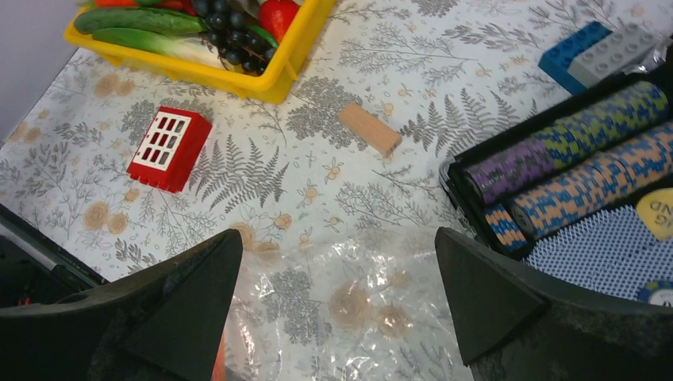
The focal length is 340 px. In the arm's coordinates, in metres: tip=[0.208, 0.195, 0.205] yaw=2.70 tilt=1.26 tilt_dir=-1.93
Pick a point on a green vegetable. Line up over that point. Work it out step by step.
Green vegetable: pixel (186, 48)
Going straight down, the gripper lands at: (391, 286)
Offset right in the image ≈ -0.236 m
Offset up in the image ≈ 0.292 m
Image right, in the arm's axes = (cos(yaw), sin(yaw)) = (cos(2.70), sin(2.70)) = (-0.904, 0.427)
Image up, in the arm's axes = (-sin(yaw), cos(yaw)) = (-0.427, -0.904)
Move = offset right · image right + offset up · image up = -0.236 · (-0.904, 0.427) + 0.292 · (-0.427, -0.904) = (0.089, -0.365) m
Target = tip + move = (0.208, 0.195) + (0.089, -0.365) = (0.297, -0.170) m
Length of the move = √(0.089² + (-0.365)²) = 0.376 m
Lined up to begin with (within 0.02 m)? 0.376 ≥ 0.02, so no
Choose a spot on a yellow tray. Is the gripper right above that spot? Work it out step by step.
Yellow tray: pixel (265, 87)
Going straight down, the gripper lands at: (391, 286)
Offset right in the image ≈ -0.120 m
Offset up in the image ≈ 0.210 m
Image right, in the arm's axes = (cos(yaw), sin(yaw)) = (cos(2.70), sin(2.70)) = (-0.904, 0.427)
Image up, in the arm's axes = (-sin(yaw), cos(yaw)) = (-0.427, -0.904)
Move = offset right · image right + offset up · image up = -0.120 · (-0.904, 0.427) + 0.210 · (-0.427, -0.904) = (0.019, -0.241) m
Target = tip + move = (0.208, 0.195) + (0.019, -0.241) = (0.227, -0.046) m
Length of the move = √(0.019² + (-0.241)²) = 0.242 m
Lined up (within 0.02 m)? 0.242 ≥ 0.02, so no
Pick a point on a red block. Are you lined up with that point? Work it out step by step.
Red block: pixel (176, 135)
Going straight down, the gripper lands at: (391, 286)
Offset right in the image ≈ -0.246 m
Offset up in the image ≈ 0.181 m
Image right, in the arm's axes = (cos(yaw), sin(yaw)) = (cos(2.70), sin(2.70)) = (-0.904, 0.427)
Image up, in the arm's axes = (-sin(yaw), cos(yaw)) = (-0.427, -0.904)
Move = offset right · image right + offset up · image up = -0.246 · (-0.904, 0.427) + 0.181 · (-0.427, -0.904) = (0.145, -0.269) m
Target = tip + move = (0.208, 0.195) + (0.145, -0.269) = (0.353, -0.074) m
Length of the move = √(0.145² + (-0.269)²) = 0.306 m
Lined up (within 0.02 m)? 0.306 ≥ 0.02, so no
